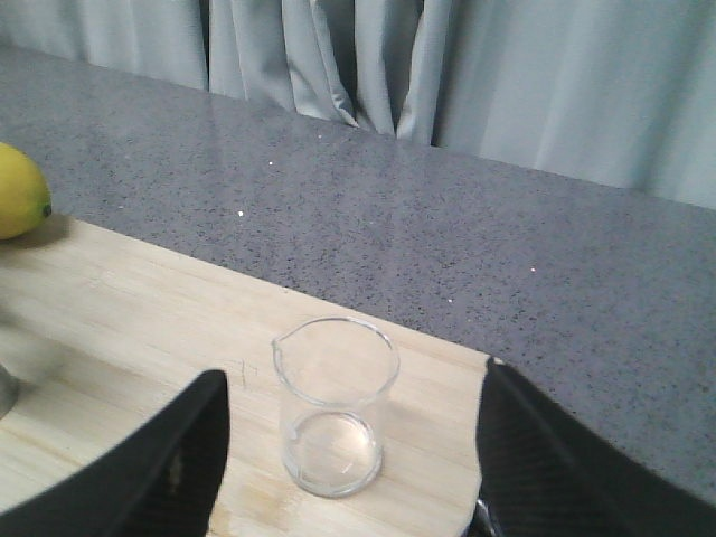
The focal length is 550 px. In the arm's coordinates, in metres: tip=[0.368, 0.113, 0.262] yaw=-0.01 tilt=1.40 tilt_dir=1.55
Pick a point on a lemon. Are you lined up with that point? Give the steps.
Lemon: pixel (26, 206)
Spot straight below the gripper: below the picture
Error right in the picture ~ -0.193 m
Error up in the picture ~ 0.215 m
Picture right, in the arm's axes = (cos(yaw), sin(yaw)) = (cos(-0.01), sin(-0.01)) = (1.000, -0.010)
Picture up, in the arm's axes = (-sin(yaw), cos(yaw)) = (0.010, 1.000)
Move = error right * picture right + error up * picture up = -0.193 * (1.000, -0.010) + 0.215 * (0.010, 1.000) = (-0.191, 0.217) m
Goal = tip + move = (0.368, 0.113) + (-0.191, 0.217) = (0.177, 0.330) m
Length of the move = sqrt((-0.191)**2 + 0.217**2) = 0.289 m
Lined up (within 0.02 m)? 0.289 >= 0.02, so no
